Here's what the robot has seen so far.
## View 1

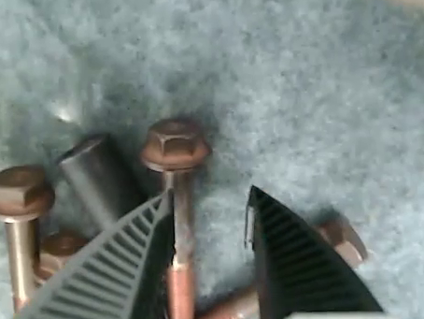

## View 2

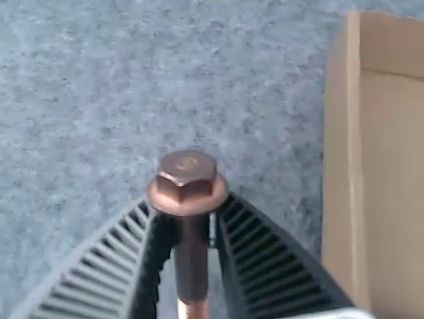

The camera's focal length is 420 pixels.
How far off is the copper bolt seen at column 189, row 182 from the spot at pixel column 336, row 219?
Roughly 89 mm
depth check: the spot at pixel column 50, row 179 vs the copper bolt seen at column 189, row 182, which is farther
The spot at pixel column 50, row 179
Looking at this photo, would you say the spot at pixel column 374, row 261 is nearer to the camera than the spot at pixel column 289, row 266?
No
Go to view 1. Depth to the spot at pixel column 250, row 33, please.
Roughly 115 mm
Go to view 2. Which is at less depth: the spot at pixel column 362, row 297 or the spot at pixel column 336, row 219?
The spot at pixel column 362, row 297
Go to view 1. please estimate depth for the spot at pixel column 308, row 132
Roughly 123 mm
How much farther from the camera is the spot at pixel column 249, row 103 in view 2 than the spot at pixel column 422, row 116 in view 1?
100 mm
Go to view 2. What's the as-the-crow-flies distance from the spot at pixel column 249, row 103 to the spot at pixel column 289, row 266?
Roughly 138 mm
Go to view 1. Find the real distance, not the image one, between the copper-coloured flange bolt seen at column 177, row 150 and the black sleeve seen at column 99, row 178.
Roughly 24 mm
